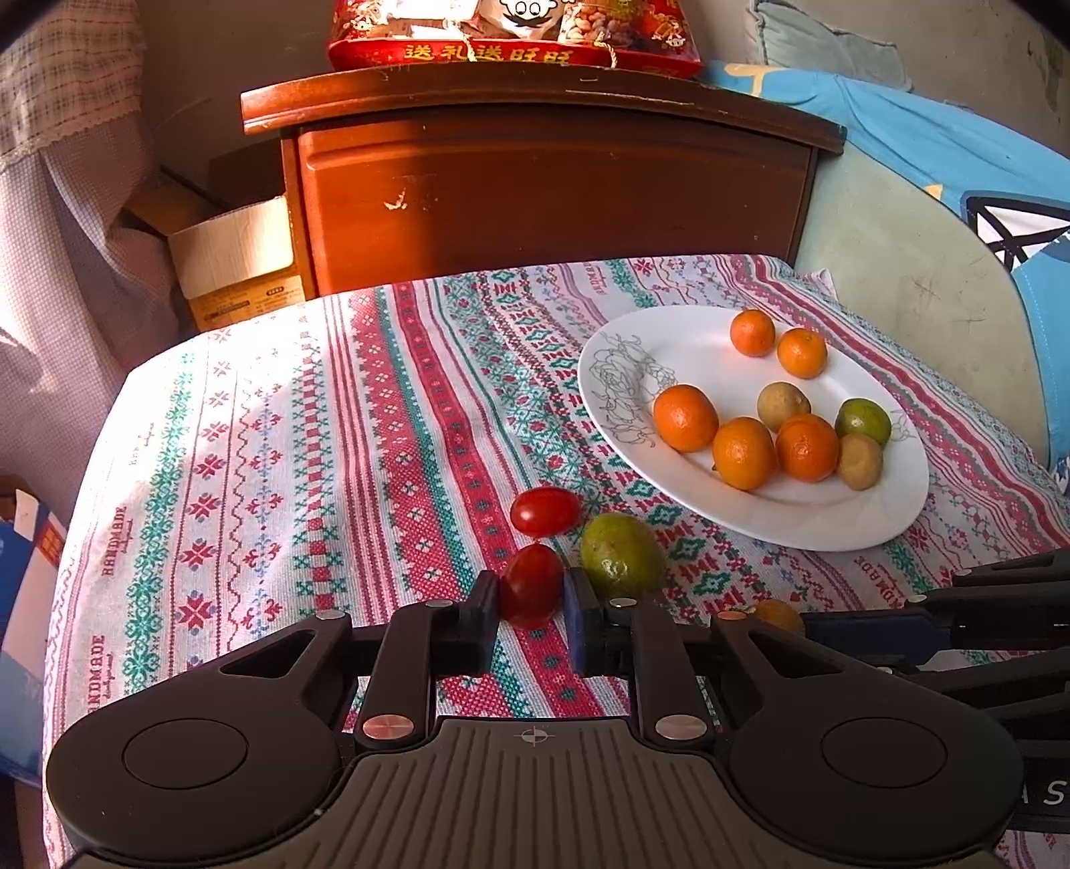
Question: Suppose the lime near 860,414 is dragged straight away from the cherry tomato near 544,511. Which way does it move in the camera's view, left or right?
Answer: right

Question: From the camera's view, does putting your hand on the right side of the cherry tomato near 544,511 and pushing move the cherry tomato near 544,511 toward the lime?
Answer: no

